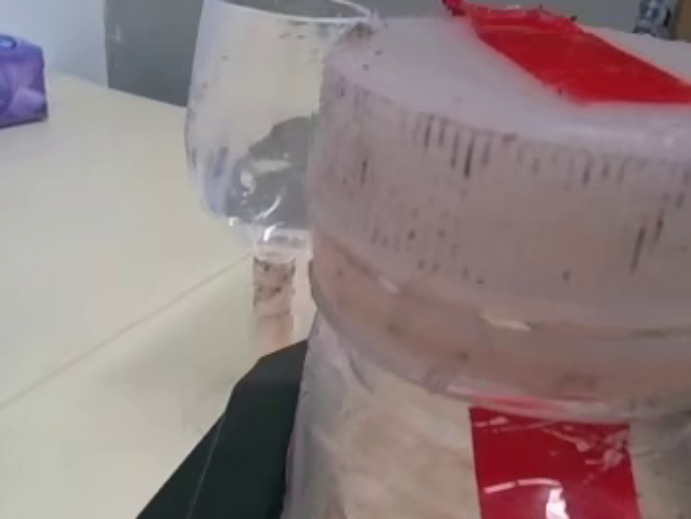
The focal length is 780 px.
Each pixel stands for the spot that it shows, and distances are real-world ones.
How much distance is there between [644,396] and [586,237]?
14mm

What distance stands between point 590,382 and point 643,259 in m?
0.010

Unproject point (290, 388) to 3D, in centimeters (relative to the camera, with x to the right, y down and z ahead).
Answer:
(-0.5, 1.2, 7.5)

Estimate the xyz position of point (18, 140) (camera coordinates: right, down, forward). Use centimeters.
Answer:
(-24.6, -9.0, 62.0)

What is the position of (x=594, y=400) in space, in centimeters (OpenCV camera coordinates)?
(1.9, 1.1, 5.8)

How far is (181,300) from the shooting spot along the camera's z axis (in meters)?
0.421

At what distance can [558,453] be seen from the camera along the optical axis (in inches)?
2.31

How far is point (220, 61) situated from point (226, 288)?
0.205 m

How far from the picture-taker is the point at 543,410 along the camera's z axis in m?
0.058

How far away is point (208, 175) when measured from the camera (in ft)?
0.880

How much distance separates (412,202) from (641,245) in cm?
1.7

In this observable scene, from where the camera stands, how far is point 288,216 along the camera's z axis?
276 millimetres

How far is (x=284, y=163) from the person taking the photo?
0.262 m

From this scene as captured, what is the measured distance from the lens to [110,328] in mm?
392

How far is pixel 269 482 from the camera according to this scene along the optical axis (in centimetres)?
6.6

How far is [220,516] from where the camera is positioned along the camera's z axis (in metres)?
0.064

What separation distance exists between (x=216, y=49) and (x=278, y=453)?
0.662ft
